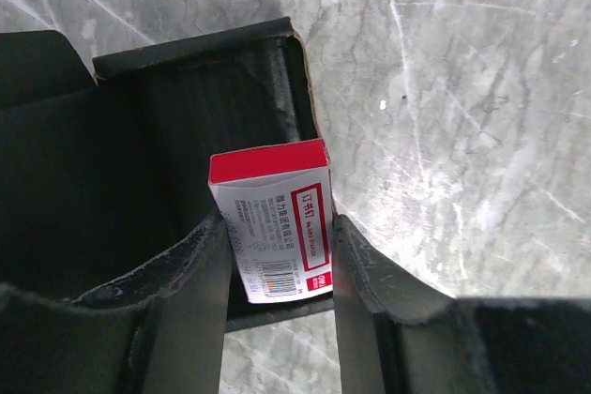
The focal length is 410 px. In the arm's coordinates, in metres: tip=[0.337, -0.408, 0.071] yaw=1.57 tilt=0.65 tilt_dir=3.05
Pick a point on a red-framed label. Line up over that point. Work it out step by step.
Red-framed label: pixel (309, 225)
Where the gripper would land: (285, 218)
Gap right in the picture ≈ 0.008 m
Gap up in the picture ≈ 0.003 m
Picture right, in the arm's axes = (cos(yaw), sin(yaw)) = (cos(1.57), sin(1.57)) = (0.001, 1.000)
Picture up, in the arm's axes = (-sin(yaw), cos(yaw)) = (-1.000, 0.001)
Move = gap right × picture right + gap up × picture up = 0.008 × (0.001, 1.000) + 0.003 × (-1.000, 0.001) = (-0.003, 0.008) m
New position = tip + move = (0.337, -0.408) + (-0.003, 0.008) = (0.334, -0.400) m
Distance to move = √((-0.003)² + 0.008²) = 0.009 m
Lined up to begin with (within 0.02 m)? 0.009 < 0.02, so yes
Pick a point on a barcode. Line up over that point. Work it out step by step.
Barcode: pixel (278, 277)
Where the gripper would land: (285, 218)
Gap right in the picture ≈ -0.003 m
Gap up in the picture ≈ -0.021 m
Picture right, in the arm's axes = (cos(yaw), sin(yaw)) = (cos(1.57), sin(1.57)) = (0.001, 1.000)
Picture up, in the arm's axes = (-sin(yaw), cos(yaw)) = (-1.000, 0.001)
Move = gap right × picture right + gap up × picture up = -0.003 × (0.001, 1.000) + (-0.021) × (-1.000, 0.001) = (0.021, -0.003) m
New position = tip + move = (0.337, -0.408) + (0.021, -0.003) = (0.358, -0.411) m
Distance to move = √(0.021² + (-0.003)²) = 0.021 m
Lined up to begin with (within 0.02 m)? 0.021 ≥ 0.02, so no
